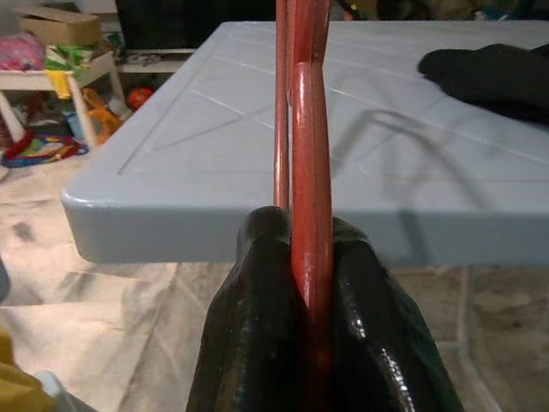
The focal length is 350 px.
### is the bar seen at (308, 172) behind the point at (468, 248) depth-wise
Nope

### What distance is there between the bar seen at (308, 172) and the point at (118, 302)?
117.5 cm

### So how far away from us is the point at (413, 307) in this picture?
6.0 cm

